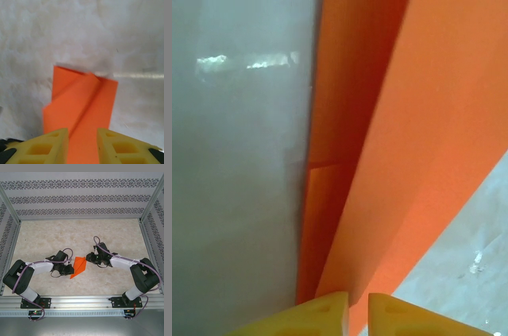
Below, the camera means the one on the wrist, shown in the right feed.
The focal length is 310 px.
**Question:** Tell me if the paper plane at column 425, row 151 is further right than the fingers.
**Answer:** yes

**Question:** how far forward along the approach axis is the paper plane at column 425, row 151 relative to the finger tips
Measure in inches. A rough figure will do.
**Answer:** roughly 1 inch

